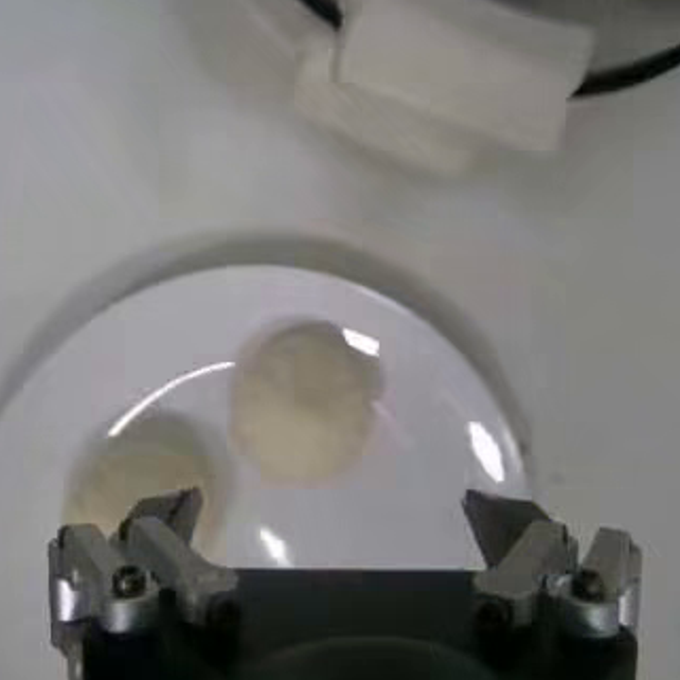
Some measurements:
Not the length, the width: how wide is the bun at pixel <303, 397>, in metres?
0.085
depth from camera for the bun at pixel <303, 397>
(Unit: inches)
15.7
